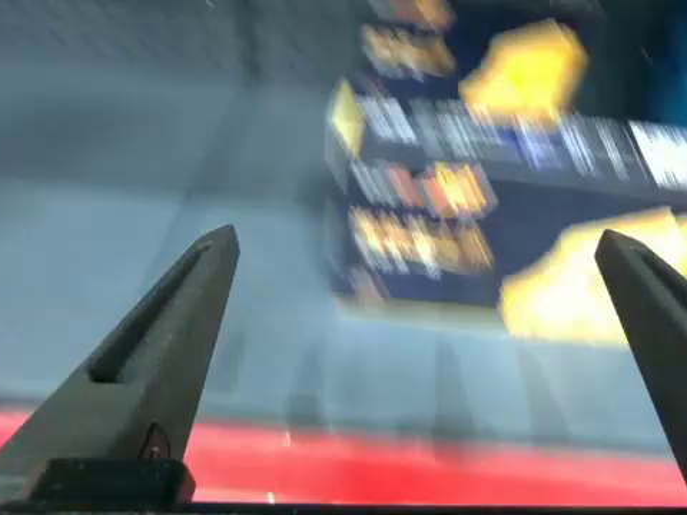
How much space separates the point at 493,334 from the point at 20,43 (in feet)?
1.438

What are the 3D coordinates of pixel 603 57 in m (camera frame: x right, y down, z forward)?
(0.216, -0.167, 0.368)

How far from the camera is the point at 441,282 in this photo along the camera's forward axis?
0.231 meters

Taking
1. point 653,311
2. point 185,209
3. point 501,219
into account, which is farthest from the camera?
point 185,209

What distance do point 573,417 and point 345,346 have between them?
117mm

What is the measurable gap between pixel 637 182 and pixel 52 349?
0.273 m

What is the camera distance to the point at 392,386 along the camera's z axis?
228 millimetres

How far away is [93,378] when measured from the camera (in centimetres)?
7.9

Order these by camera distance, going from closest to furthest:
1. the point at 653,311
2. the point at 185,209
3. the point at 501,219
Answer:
the point at 653,311, the point at 501,219, the point at 185,209

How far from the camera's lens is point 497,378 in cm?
23.1

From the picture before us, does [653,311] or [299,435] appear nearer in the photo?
[653,311]

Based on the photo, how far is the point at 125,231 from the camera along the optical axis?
29.1cm

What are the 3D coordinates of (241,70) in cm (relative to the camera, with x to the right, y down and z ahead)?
(-8.5, -15.8, 40.5)

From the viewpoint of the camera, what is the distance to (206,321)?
0.103 meters

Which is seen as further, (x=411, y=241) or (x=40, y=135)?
(x=40, y=135)

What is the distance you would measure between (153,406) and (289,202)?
0.799ft

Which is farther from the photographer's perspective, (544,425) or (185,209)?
(185,209)

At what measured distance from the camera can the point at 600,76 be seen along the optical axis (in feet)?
1.240

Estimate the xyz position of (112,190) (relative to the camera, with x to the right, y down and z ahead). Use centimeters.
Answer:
(-14.7, -4.3, 31.3)

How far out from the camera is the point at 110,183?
1.044 feet

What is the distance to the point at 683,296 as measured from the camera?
0.290 ft

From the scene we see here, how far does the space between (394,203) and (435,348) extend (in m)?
0.085

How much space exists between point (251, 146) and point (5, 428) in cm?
22.3
